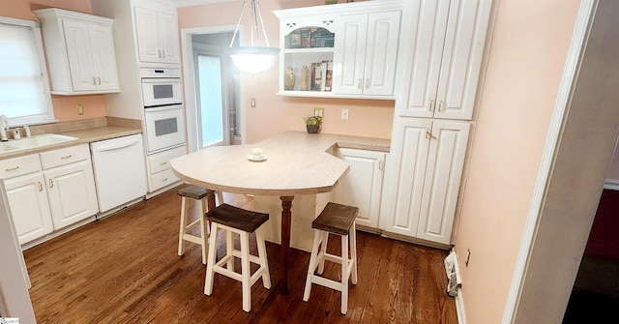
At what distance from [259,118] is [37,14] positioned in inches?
92.2

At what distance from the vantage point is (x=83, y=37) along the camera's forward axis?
2.99 m

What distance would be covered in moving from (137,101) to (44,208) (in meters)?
1.40

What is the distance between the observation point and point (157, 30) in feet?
11.3

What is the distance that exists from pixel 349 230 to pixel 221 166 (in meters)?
0.95

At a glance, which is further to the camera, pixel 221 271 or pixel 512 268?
pixel 221 271

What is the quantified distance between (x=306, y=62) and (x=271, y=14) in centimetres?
68

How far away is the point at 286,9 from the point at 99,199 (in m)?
2.82

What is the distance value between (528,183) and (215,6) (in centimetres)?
369

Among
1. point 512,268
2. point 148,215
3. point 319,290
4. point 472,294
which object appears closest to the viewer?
point 512,268

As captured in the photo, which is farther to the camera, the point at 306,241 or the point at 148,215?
the point at 148,215

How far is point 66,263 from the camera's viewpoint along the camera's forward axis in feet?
7.76

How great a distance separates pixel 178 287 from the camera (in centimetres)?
212

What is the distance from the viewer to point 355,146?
9.08 ft

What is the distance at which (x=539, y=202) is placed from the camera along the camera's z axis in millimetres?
963

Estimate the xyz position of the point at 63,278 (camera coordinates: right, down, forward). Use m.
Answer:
(-1.86, 0.88, 2.19)

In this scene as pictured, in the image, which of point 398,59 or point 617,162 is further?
point 398,59

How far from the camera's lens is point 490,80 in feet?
6.75

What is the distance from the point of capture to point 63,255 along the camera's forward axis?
2.46m

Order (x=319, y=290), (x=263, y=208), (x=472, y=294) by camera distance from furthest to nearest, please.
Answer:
(x=263, y=208), (x=319, y=290), (x=472, y=294)

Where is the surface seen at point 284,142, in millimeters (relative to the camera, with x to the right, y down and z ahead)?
(-235, -184, 2768)

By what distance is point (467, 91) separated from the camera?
2301mm

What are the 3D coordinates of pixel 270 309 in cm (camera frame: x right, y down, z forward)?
(-26, 99, 195)
